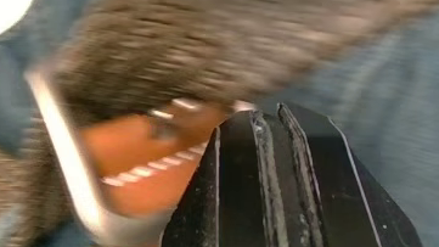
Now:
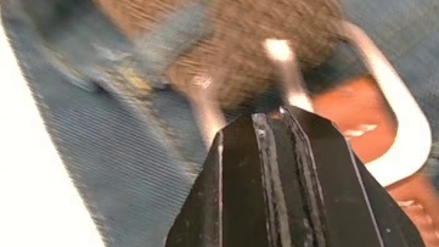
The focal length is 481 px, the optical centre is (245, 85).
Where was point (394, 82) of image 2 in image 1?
hidden
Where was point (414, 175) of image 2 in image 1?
out of view
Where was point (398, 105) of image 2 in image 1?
hidden
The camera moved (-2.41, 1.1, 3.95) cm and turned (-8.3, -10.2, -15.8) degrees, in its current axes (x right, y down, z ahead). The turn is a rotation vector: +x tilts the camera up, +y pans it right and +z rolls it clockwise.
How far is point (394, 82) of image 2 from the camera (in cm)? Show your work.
Same point in image 1: hidden, so can't triangulate
Depth ≈ 10.8 cm
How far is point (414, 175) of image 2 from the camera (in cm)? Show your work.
Same point in image 1: out of view, so can't triangulate
Depth ≈ 9.7 cm
